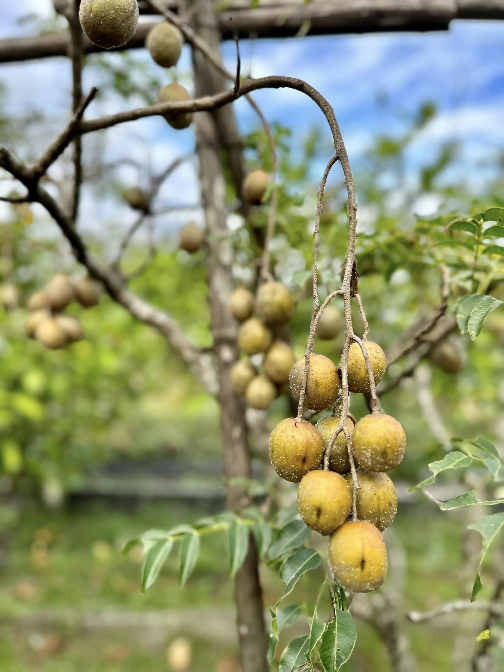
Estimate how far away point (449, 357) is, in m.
1.347
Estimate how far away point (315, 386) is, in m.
0.581
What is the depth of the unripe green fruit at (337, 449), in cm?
58.8
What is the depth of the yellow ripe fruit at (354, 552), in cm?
51.8
